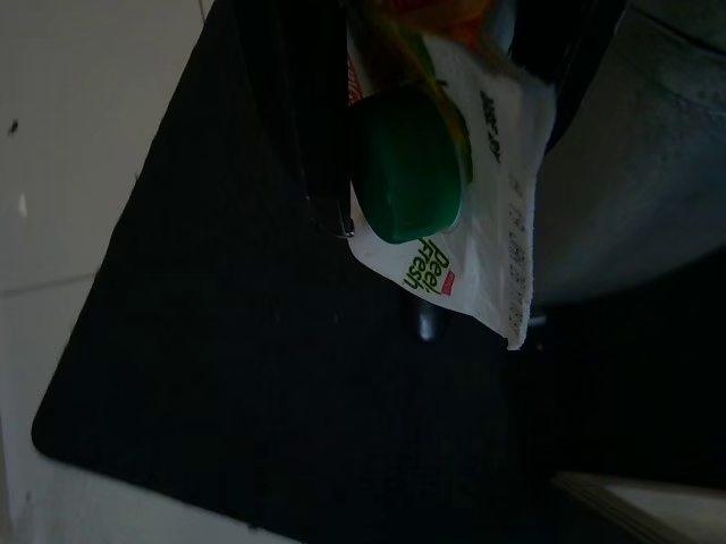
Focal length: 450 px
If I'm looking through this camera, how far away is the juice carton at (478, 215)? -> Around 82 mm
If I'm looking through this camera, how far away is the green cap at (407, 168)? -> Around 76 mm
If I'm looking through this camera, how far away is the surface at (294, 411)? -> Around 611 mm
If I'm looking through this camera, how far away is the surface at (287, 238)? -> Around 646 mm
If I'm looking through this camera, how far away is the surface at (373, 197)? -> Around 82 mm
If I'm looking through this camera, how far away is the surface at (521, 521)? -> Around 585 mm
